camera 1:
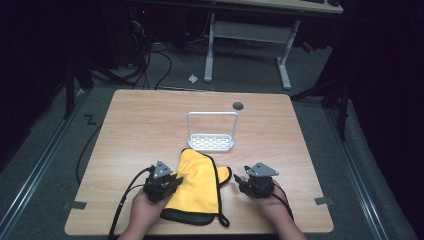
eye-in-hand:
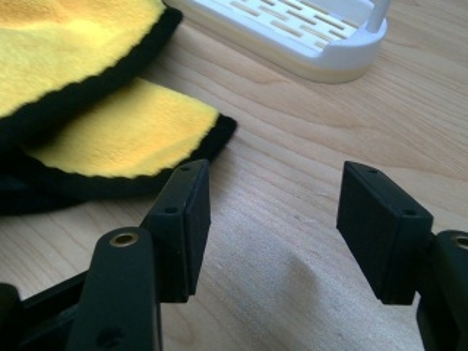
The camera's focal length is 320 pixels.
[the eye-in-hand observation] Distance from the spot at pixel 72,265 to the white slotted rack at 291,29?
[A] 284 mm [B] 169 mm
[B]
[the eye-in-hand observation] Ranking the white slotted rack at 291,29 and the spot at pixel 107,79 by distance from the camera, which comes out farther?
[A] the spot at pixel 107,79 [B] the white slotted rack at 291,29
[B]
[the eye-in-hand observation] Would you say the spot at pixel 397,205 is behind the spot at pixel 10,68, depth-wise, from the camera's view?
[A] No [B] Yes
[A]
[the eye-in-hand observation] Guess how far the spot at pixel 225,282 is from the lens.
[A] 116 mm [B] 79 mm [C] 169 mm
[A]
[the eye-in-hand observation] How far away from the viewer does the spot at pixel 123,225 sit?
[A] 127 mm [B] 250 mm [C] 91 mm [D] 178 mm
[A]
